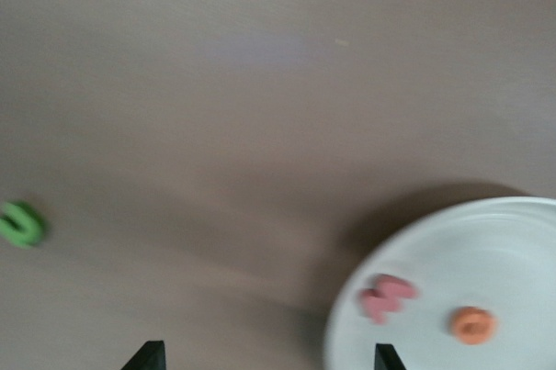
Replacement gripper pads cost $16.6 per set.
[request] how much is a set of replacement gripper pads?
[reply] A set of replacement gripper pads costs $16.6.
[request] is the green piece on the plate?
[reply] No, the green piece is on the table surface, off to the left of the plate.
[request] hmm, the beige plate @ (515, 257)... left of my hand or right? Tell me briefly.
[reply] The beige plate @ (515, 257) is positioned to the gripper's right.
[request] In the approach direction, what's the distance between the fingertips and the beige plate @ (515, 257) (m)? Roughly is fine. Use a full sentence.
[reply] The fingertips would come level with the beige plate @ (515, 257) after a forward move of 0.06 m.
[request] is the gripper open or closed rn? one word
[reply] Open
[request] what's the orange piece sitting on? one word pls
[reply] Plate
